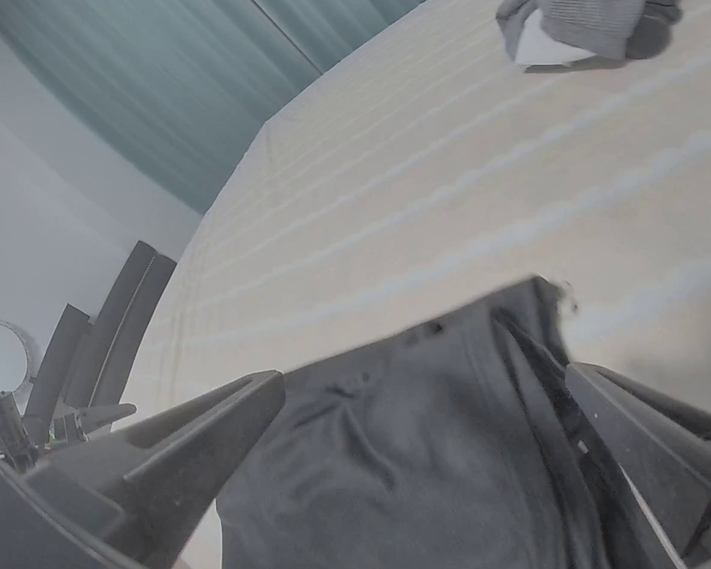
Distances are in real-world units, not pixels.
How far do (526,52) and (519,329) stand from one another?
284 mm

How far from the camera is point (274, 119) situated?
123.5 centimetres

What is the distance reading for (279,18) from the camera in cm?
111.7

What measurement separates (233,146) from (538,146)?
6.613ft

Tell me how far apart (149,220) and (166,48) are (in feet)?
4.11

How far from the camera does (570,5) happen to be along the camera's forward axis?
14.9cm

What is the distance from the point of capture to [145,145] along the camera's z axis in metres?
1.86

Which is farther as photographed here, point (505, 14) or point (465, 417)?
point (505, 14)

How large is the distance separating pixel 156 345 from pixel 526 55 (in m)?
0.91

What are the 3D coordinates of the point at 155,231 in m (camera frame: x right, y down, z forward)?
(-1.522, -0.333, 2.186)

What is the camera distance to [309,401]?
231mm

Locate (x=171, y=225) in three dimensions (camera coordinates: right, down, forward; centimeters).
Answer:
(-144.6, -39.7, 227.4)

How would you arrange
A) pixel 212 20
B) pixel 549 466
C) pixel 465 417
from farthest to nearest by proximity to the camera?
pixel 212 20, pixel 465 417, pixel 549 466

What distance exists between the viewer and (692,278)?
0.10 m

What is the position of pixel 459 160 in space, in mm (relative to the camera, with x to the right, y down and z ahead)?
(97, -115, 265)

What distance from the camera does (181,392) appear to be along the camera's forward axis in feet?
1.57

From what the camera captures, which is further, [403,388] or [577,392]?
[403,388]

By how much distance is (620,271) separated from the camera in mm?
132

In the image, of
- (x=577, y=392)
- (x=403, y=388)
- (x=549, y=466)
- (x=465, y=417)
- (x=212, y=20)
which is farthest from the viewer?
(x=212, y=20)

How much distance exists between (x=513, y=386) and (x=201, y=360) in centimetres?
46.0

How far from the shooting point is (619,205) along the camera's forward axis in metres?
0.14

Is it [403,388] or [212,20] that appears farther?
[212,20]

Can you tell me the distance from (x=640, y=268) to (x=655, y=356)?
0.05 m
